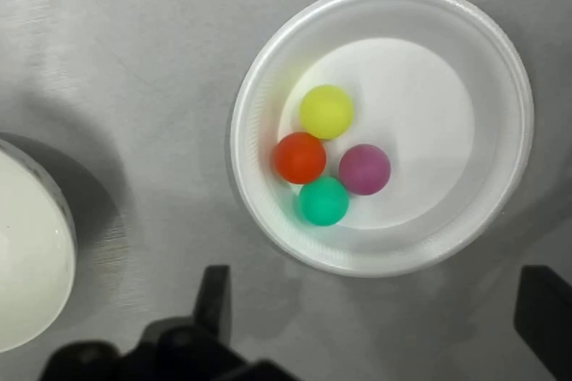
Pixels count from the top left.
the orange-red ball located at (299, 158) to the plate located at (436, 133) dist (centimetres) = 11.4
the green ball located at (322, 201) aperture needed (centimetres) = 4.0
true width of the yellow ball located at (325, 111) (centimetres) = 4.0
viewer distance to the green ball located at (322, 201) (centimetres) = 39.3
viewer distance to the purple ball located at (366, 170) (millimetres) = 386
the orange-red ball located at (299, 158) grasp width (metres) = 0.038
